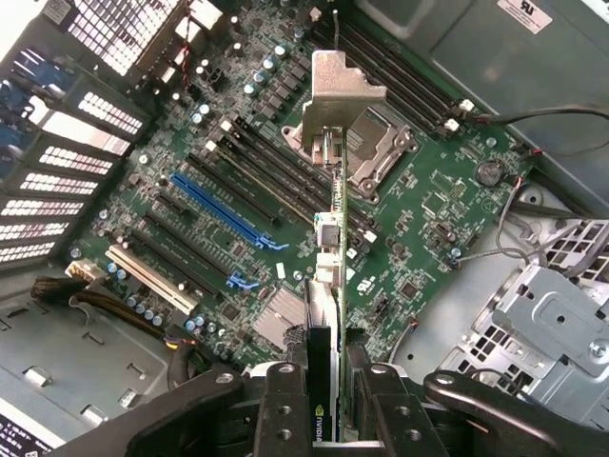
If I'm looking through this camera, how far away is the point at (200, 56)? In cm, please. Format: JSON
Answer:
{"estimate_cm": 30.9}
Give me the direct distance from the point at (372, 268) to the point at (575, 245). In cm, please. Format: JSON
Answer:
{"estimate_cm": 17.4}
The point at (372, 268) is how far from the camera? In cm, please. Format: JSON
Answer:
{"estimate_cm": 32.9}
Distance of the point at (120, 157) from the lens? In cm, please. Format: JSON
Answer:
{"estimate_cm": 30.8}
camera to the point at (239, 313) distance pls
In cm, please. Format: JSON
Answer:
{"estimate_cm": 32.7}
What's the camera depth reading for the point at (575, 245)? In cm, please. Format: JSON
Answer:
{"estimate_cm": 31.8}
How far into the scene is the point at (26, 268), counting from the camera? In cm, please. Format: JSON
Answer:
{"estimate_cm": 28.5}
